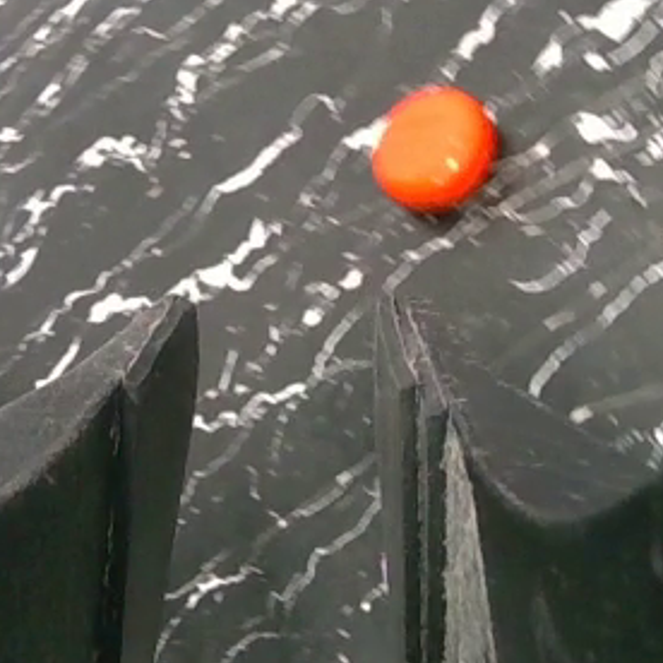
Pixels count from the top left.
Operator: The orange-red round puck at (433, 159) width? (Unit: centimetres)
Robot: About 4.2 centimetres, judging by the image.
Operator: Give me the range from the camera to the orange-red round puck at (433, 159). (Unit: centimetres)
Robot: It's roughly 35.0 centimetres from the lens.
